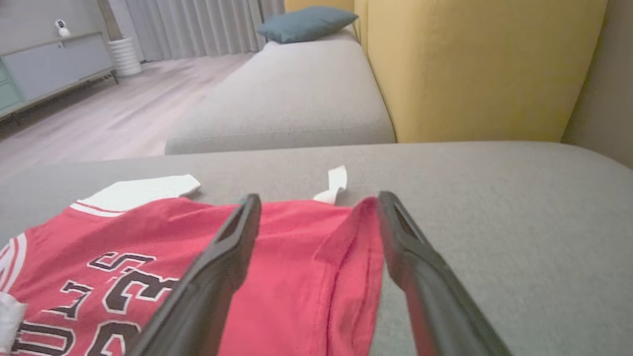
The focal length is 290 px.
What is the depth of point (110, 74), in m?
3.057
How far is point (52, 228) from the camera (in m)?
0.343
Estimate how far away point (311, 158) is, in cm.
44.4
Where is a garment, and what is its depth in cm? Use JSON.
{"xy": [95, 265], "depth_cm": 28.7}
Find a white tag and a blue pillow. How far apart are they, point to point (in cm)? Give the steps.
White tag: at (326, 197), depth ≈ 32.7 cm
Blue pillow: at (307, 24), depth ≈ 159.5 cm
Offset in the image plane ≈ 87.5 cm
Depth offset = 159.5 − 32.7 = 126.8 cm
Total distance = √(offset in the image plane² + depth offset²) = √(87.5² + 126.8²) = 154.1 cm
